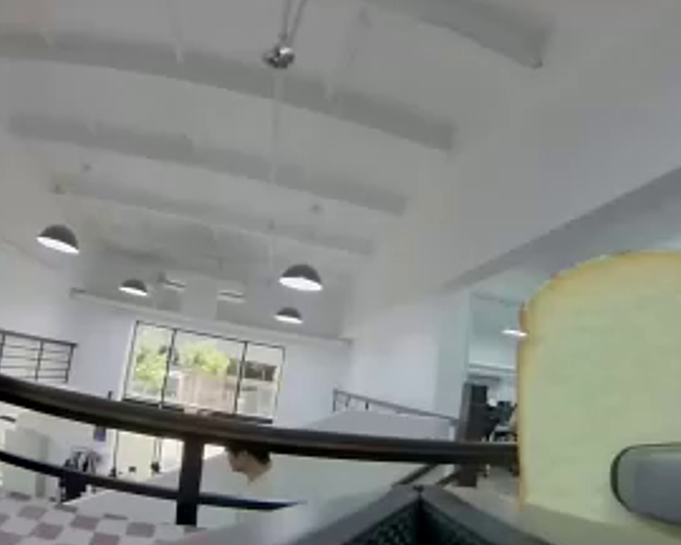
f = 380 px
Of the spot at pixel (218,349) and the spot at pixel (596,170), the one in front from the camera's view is the spot at pixel (596,170).
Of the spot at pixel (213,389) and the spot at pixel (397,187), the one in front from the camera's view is the spot at pixel (397,187).
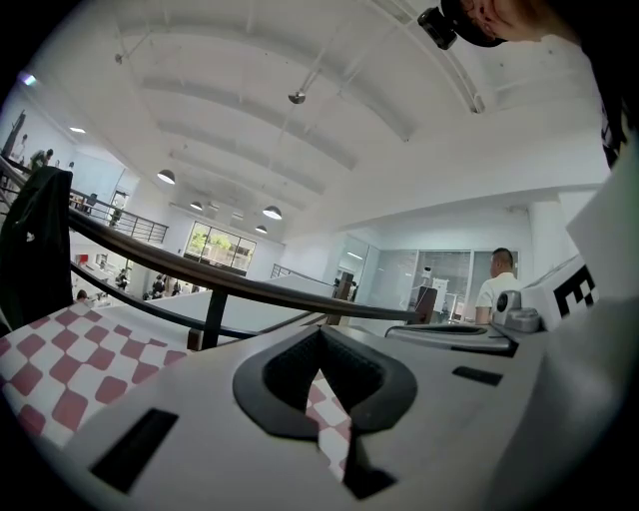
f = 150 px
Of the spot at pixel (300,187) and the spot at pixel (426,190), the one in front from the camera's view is the spot at pixel (426,190).
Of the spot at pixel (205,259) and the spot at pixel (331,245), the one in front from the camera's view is the spot at pixel (331,245).
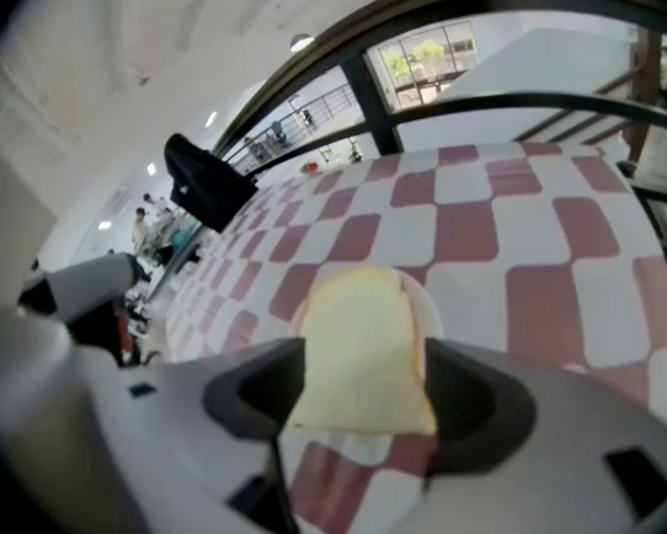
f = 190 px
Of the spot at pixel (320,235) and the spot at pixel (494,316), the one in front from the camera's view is the spot at pixel (494,316).
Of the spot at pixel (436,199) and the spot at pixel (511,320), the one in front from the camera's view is the spot at pixel (511,320).
